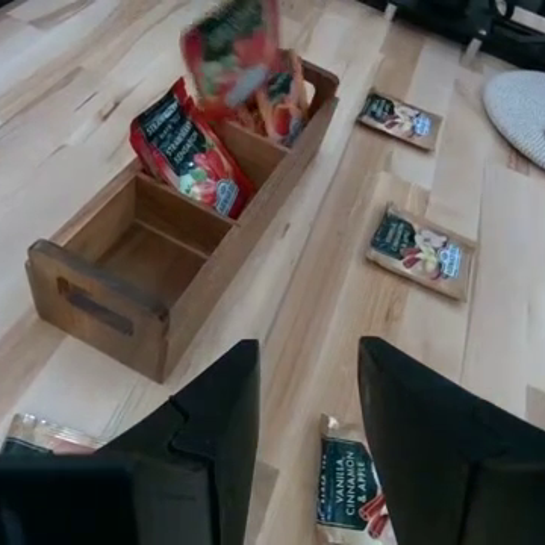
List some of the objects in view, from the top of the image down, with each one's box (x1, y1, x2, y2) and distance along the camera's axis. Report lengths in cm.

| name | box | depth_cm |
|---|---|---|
| red snack packet | [180, 0, 279, 120] | 25.0 |
| red snack packet | [254, 51, 309, 147] | 33.0 |
| wooden box | [26, 62, 338, 382] | 29.1 |
| red snack packet | [130, 79, 254, 218] | 28.9 |
| tea bag packet | [359, 89, 442, 150] | 45.1 |
| tea bag packet | [366, 203, 475, 300] | 35.5 |
| tea bag packet | [0, 413, 104, 456] | 22.8 |
| tea bag packet | [316, 415, 395, 545] | 24.0 |

